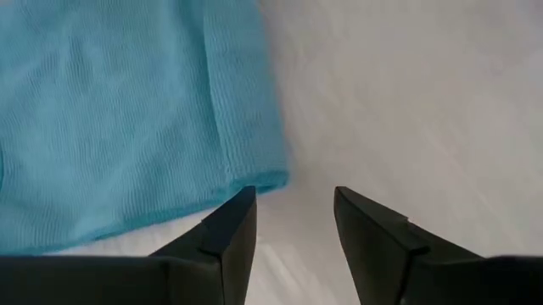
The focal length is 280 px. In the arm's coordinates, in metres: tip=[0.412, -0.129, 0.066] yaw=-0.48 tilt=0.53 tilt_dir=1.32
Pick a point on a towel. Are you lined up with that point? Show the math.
Towel: pixel (140, 124)
Where the gripper would land: (304, 202)
Offset right in the image ≈ -0.117 m
Offset up in the image ≈ 0.056 m
Image right, in the arm's axes = (cos(yaw), sin(yaw)) = (cos(-0.48), sin(-0.48)) = (0.887, -0.462)
Image up, in the arm's axes = (-sin(yaw), cos(yaw)) = (0.462, 0.887)
Move = offset right × image right + offset up × image up = -0.117 × (0.887, -0.462) + 0.056 × (0.462, 0.887) = (-0.078, 0.104) m
Goal = tip + move = (0.412, -0.129) + (-0.078, 0.104) = (0.334, -0.025) m
Distance to move = √((-0.078)² + 0.104²) = 0.130 m
Lined up (within 0.02 m)? 0.130 ≥ 0.02, so no
